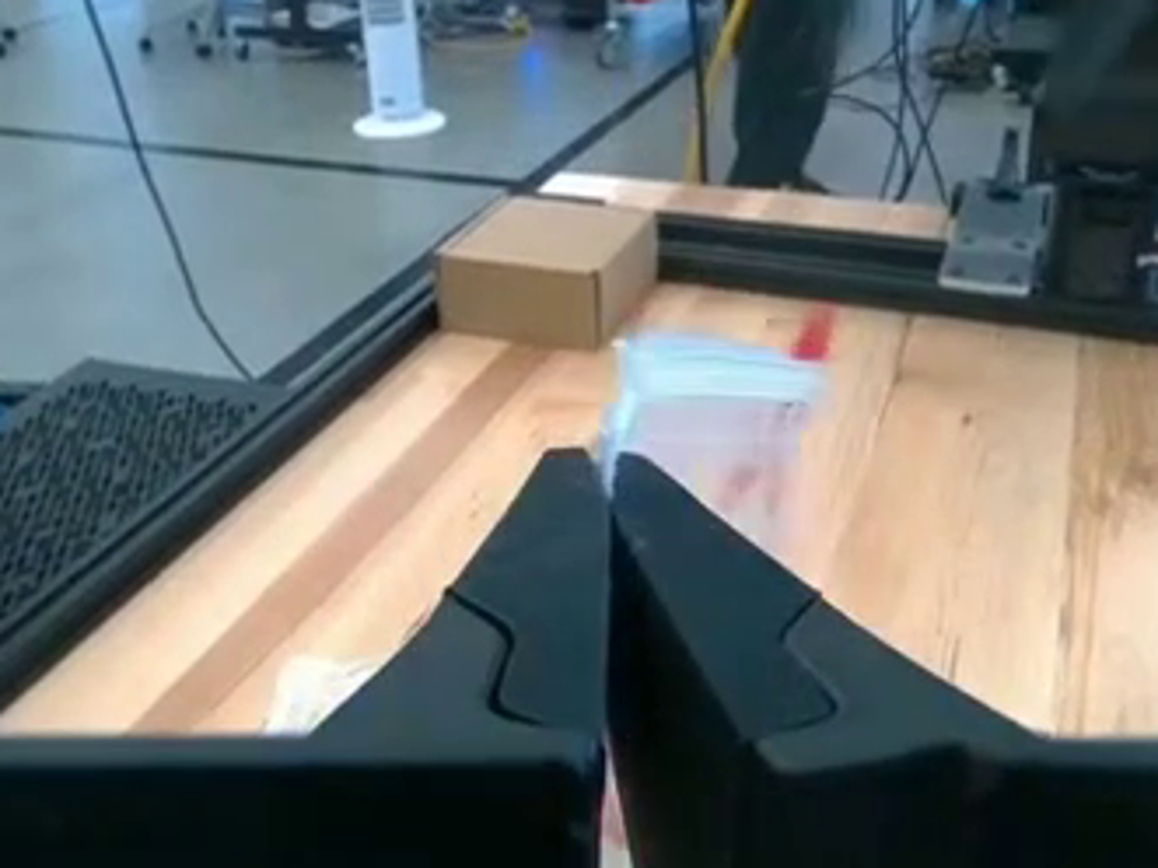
Give me the range from the camera to the cardboard box near x=551, y=267. Use millimeters.
658 mm

Width across the cardboard box near x=551, y=267, please. Use millimeters.
137 mm

